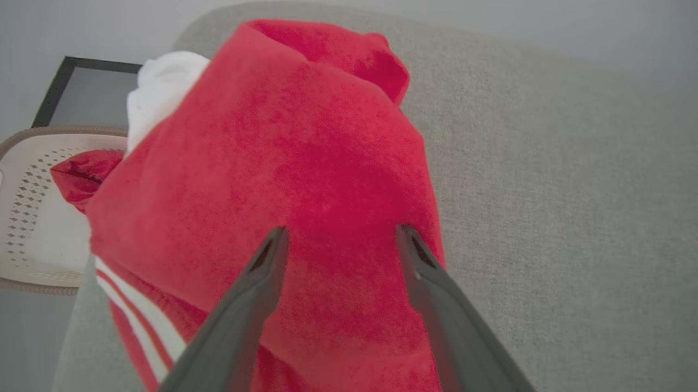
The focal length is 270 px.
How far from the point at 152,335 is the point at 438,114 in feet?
0.700

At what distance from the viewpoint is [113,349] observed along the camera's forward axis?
15.3 cm

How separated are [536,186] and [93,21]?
0.811 meters

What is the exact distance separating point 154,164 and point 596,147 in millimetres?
295

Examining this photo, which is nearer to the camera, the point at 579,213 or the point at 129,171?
the point at 129,171

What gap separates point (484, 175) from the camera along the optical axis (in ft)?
0.606

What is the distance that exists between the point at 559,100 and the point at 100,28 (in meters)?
0.810

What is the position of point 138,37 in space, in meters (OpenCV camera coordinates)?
(-0.441, -0.356, 0.537)

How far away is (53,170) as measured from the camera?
38.2cm

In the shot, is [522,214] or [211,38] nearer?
[522,214]

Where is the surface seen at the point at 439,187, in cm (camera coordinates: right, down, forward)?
(6.1, -1.3, 18.0)

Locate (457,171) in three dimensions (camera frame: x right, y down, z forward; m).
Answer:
(0.075, -0.025, 0.184)

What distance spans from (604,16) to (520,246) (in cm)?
39.3

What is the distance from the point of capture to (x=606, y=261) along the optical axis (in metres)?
0.173

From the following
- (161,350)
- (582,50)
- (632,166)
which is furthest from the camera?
(582,50)

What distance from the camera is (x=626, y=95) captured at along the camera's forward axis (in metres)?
0.227

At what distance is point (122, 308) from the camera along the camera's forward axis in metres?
0.114

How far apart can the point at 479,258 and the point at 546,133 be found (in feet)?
0.386

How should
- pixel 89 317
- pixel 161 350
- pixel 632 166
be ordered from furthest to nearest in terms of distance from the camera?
pixel 632 166 → pixel 89 317 → pixel 161 350

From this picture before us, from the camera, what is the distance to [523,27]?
14.36 inches

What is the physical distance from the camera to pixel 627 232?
0.180 metres

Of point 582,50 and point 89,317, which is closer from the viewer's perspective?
point 89,317

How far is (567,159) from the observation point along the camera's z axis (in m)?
0.195
